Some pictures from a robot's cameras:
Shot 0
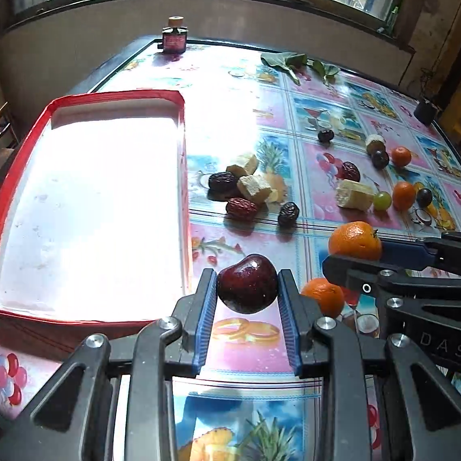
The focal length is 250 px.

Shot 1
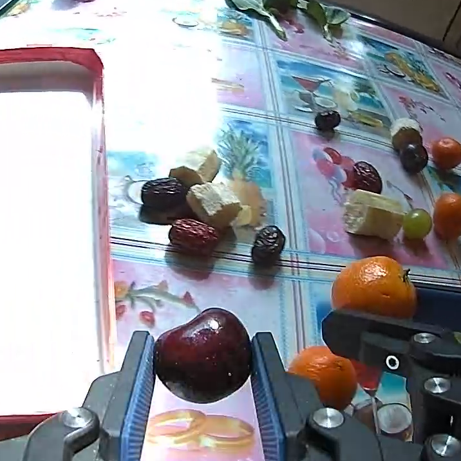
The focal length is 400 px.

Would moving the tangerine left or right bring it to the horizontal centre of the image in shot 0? left
